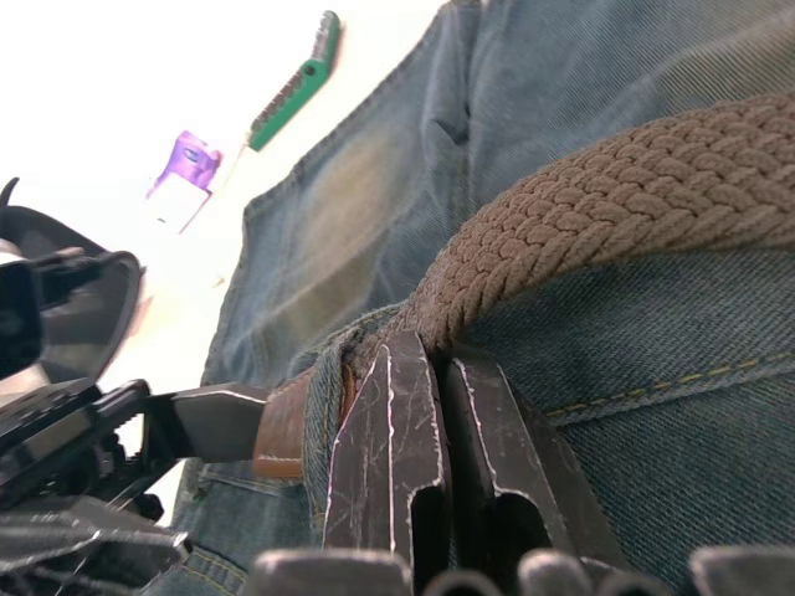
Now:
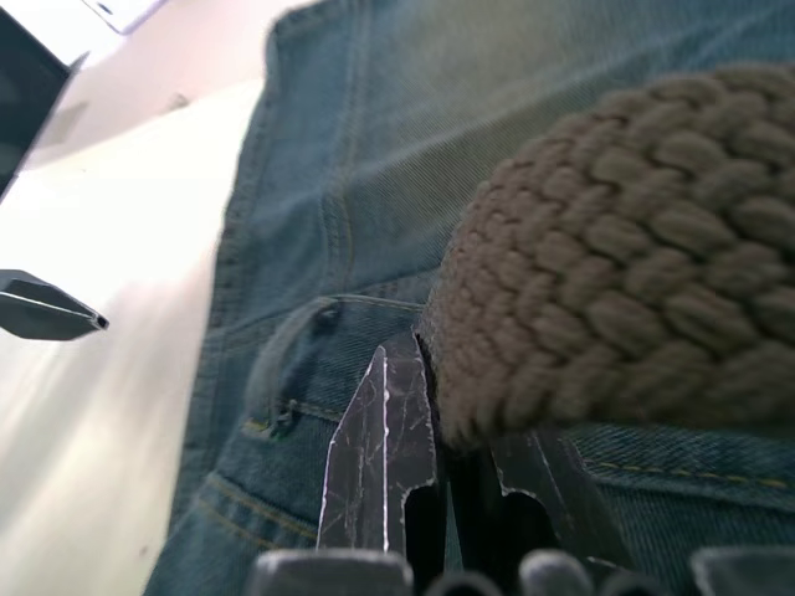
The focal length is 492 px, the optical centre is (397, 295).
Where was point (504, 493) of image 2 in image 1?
on the gripper
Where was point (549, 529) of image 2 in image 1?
on the gripper
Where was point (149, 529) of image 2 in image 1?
out of view
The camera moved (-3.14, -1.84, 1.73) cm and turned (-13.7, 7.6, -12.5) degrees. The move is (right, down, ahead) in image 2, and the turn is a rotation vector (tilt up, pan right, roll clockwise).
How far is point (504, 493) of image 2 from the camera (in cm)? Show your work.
Match in image 1: it moves with the camera, so can't triangulate
Estimated depth ≈ 6.0 cm
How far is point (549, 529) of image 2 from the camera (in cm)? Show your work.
Match in image 1: it moves with the camera, so can't triangulate
Estimated depth ≈ 5.7 cm
